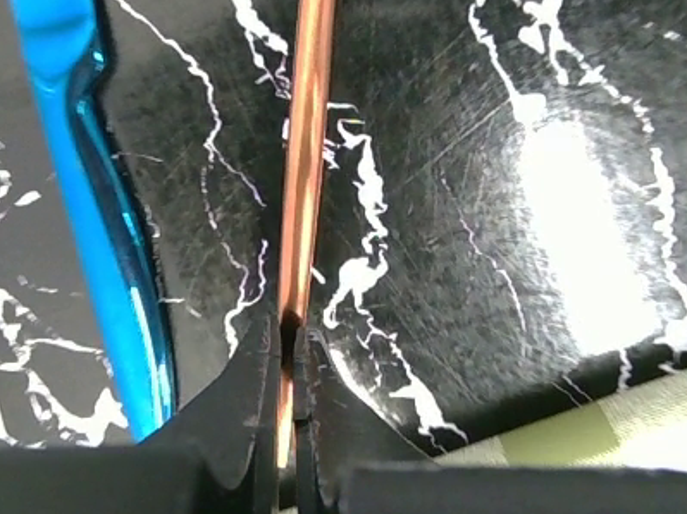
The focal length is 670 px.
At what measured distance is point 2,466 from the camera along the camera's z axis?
0.108 feet

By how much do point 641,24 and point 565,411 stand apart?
0.095 meters

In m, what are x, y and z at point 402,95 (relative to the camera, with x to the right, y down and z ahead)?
(0.013, -0.038, 0.157)

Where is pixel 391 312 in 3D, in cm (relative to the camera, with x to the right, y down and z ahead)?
(1.2, 1.4, 17.2)

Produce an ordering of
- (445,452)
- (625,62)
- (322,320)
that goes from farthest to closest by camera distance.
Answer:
(322,320), (625,62), (445,452)

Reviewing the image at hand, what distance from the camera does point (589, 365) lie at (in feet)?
0.570

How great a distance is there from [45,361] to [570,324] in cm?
14.0

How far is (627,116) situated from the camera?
156 millimetres

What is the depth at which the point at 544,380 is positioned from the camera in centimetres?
17.5

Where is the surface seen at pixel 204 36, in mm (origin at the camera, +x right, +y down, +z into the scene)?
(-33, -51, 155)

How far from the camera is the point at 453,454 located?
0.260 feet

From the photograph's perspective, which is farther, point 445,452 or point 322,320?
point 322,320

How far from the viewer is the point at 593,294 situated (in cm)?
16.8

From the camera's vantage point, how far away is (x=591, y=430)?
0.162 m

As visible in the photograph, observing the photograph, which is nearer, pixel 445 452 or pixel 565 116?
pixel 445 452

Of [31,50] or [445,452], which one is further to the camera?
[31,50]

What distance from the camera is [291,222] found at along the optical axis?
16.2 centimetres

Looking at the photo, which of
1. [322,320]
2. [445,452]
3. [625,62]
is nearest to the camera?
[445,452]

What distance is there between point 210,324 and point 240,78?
63 mm

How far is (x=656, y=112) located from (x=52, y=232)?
149 mm

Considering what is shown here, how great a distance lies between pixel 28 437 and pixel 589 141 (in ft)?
0.556

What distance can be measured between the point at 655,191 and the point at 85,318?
0.479 feet

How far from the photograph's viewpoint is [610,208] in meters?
0.162
